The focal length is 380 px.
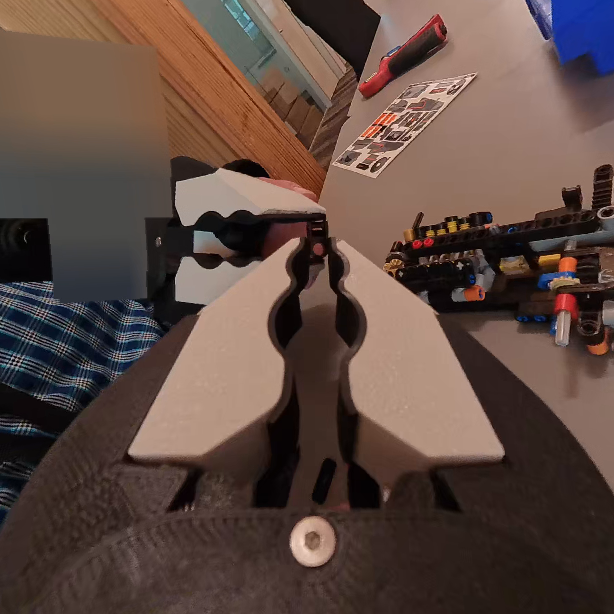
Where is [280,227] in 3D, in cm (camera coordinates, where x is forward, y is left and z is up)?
(21.1, 1.4, 4.6)

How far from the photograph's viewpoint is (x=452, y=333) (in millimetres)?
89

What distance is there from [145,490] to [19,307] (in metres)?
0.289

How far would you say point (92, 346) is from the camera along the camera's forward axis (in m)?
0.317

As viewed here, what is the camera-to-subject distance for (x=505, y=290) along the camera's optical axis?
204 millimetres

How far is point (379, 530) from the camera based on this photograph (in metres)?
0.053

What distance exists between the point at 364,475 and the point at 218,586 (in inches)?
6.86

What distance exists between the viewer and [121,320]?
360mm

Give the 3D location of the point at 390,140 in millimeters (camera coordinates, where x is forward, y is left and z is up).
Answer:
(453, -104, 208)

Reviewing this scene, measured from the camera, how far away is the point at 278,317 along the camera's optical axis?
97 millimetres

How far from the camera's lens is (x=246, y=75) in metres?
3.767

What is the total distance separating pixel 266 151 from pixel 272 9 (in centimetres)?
455.2

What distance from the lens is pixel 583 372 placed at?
0.164m

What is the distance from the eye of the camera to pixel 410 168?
0.375 meters

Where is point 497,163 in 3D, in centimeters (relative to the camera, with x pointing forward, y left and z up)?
(28.5, -15.0, 11.4)
